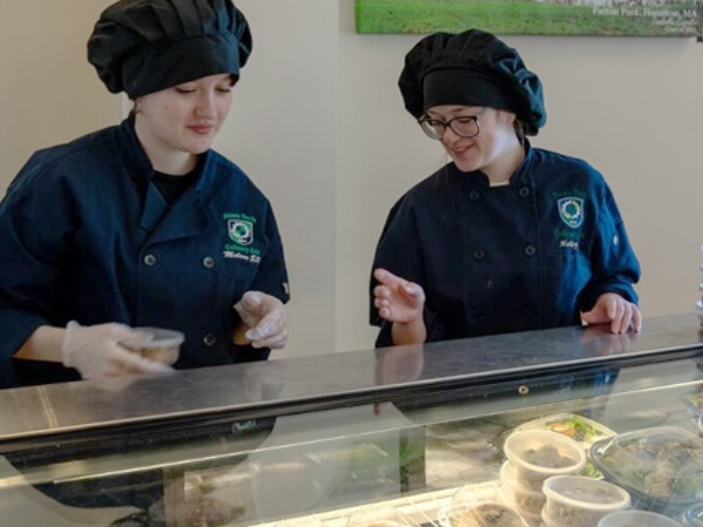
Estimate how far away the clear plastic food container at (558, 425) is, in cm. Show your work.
Opposite edges: (511, 432), (615, 433)
True size ~ 16.0 cm
Apparent size = sqrt((615 - 511)**2 + (433 - 432)**2) = 104 px
Focal length ~ 900 px
Distance from the camera = focal length * true size / apparent size = 900 * 16.0 / 104 = 138.5 cm
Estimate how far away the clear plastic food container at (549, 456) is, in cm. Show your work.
Opposite edges: (504, 460), (586, 460)
True size ~ 12.0 cm
Apparent size = 586 - 504 = 82 px
Distance from the camera = focal length * true size / apparent size = 900 * 12.0 / 82 = 131.7 cm
